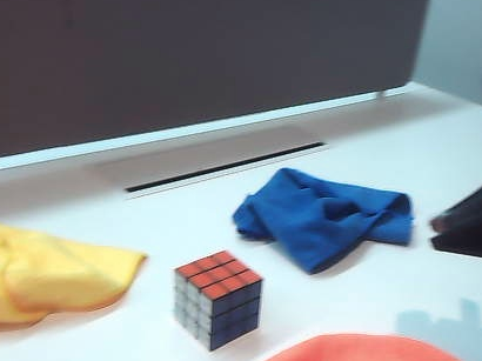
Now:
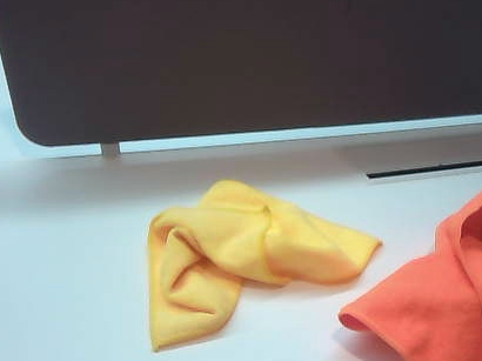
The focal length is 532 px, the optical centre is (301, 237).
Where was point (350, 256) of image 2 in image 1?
[113, 276]
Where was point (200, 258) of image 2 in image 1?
out of view
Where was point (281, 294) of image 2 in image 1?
[36, 331]
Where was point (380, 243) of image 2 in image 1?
[145, 257]
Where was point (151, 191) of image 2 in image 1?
out of view
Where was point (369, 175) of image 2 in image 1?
[128, 189]
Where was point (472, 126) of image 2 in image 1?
[226, 130]
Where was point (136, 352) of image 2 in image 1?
out of view
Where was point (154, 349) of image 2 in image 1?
out of view
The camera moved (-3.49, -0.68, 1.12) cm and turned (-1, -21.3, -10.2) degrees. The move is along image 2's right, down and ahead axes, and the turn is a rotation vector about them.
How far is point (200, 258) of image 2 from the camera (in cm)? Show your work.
Match in image 1: out of view, so can't triangulate
Depth ≈ 51.6 cm
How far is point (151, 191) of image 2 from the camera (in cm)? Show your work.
Match in image 1: out of view, so can't triangulate
Depth ≈ 64.1 cm
